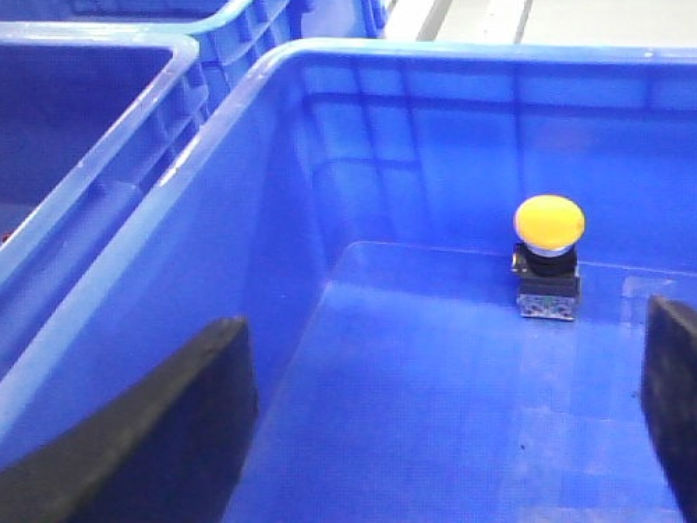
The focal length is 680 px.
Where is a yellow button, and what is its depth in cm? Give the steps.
Pixel: (551, 222)
Opposite edges: (515, 222), (584, 222)
Apparent span = 584 - 515 = 69 px
Physical span ~ 3.7 cm
Distance from the camera = focal length * physical span / apparent span = 680 * 3.7 / 69 = 36.5 cm
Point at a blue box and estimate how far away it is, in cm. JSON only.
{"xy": [336, 209], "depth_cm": 44.0}
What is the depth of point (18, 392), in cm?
22.5
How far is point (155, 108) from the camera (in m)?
0.351
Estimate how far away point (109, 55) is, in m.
0.405
